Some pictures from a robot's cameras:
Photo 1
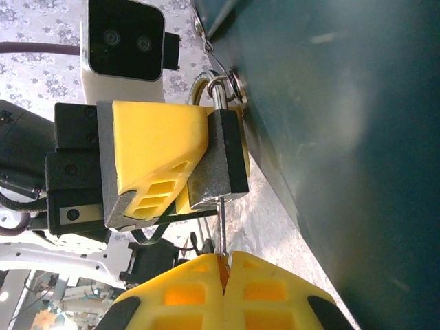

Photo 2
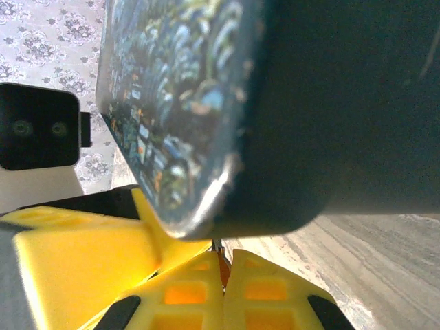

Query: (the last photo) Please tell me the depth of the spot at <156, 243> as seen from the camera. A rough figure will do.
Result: 85 mm.
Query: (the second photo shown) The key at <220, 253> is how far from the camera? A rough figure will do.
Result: 89 mm.
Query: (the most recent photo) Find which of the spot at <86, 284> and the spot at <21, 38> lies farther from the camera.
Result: The spot at <21, 38>.
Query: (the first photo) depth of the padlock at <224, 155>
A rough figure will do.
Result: 85 mm.
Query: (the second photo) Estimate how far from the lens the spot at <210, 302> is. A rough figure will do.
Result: 62 mm.
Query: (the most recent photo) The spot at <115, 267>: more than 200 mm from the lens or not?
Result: Nope.
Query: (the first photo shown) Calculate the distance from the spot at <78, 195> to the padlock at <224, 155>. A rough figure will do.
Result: 97 mm.
